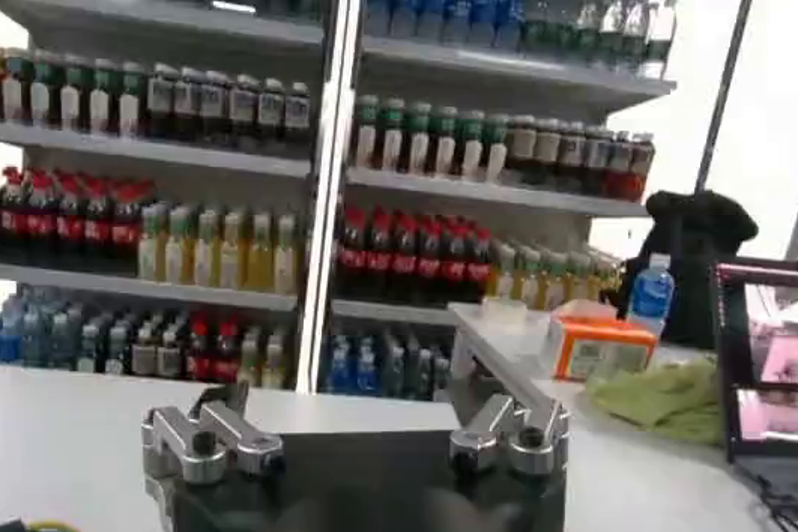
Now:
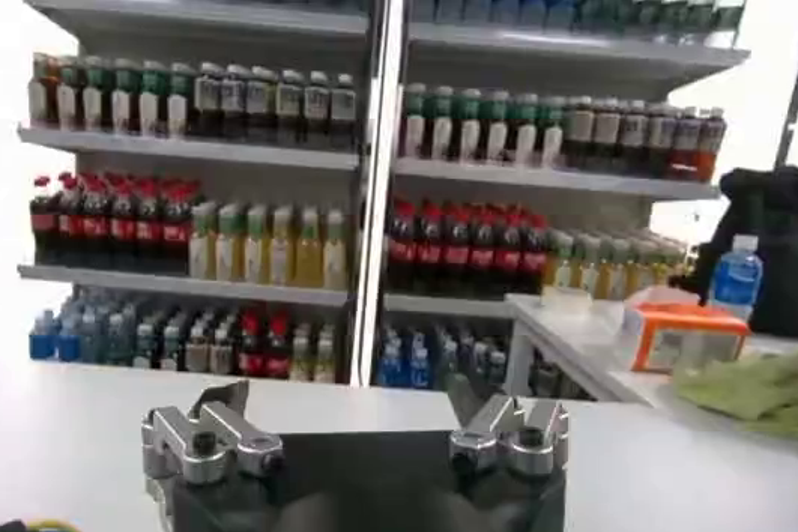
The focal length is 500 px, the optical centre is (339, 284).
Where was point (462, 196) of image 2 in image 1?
[411, 206]
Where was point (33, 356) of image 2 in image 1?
out of view
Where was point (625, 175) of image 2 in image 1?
[564, 192]
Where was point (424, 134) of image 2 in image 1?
[375, 145]
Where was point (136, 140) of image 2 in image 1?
[85, 138]
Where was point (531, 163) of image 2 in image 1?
[476, 177]
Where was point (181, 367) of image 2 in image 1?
[127, 369]
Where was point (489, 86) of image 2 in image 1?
[438, 101]
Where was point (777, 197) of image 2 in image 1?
[695, 219]
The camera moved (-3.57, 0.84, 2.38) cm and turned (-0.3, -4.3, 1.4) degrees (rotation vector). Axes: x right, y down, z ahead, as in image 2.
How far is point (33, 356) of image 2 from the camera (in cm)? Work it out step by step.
Same point in image 1: out of view, so can't triangulate
Depth by eye ≈ 136.4 cm
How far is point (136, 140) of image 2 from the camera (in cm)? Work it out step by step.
Same point in image 1: (85, 138)
Lens distortion: small
Without the rotation = (85, 138) rotated by (0.3, 4.3, -1.4) degrees = (127, 146)
Disparity in x = 127 − 136 = -9 px, too small to triangulate
Depth by eye ≈ 126.4 cm
